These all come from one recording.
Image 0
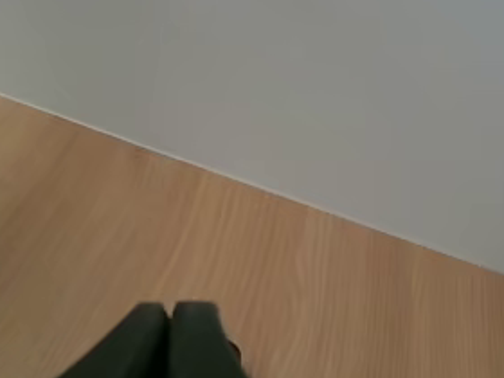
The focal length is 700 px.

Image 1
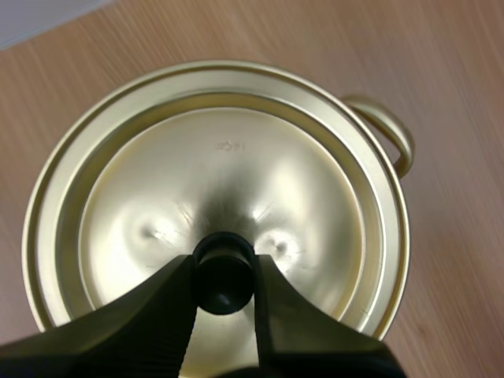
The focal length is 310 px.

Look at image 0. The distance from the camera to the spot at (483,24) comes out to 415 millimetres.
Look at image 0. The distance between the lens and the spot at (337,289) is 475 millimetres.
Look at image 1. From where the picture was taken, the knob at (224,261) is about 113 millimetres away.
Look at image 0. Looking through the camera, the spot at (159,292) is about 431 millimetres away.
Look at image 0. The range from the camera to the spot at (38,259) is 424 millimetres.
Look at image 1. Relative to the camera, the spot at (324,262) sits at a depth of 142 millimetres.
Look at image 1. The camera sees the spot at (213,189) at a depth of 137 millimetres.
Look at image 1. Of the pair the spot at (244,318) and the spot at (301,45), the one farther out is the spot at (301,45).
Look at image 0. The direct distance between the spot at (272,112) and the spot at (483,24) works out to 151 millimetres.
